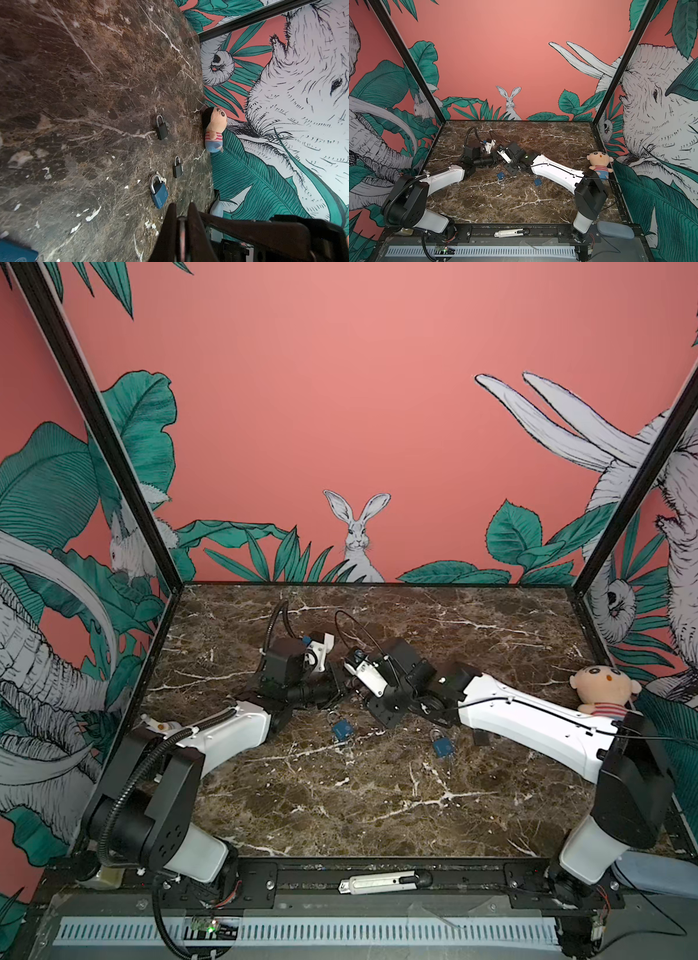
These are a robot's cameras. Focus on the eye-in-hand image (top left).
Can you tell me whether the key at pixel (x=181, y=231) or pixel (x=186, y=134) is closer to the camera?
the key at pixel (x=181, y=231)
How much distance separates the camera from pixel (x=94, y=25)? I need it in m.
approximately 0.22 metres
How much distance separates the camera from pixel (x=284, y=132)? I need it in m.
approximately 0.59 metres
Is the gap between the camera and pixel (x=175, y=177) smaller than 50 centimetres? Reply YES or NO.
YES
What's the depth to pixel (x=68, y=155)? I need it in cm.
approximately 18 centimetres
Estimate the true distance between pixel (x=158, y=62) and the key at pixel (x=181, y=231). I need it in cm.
approximately 35 centimetres
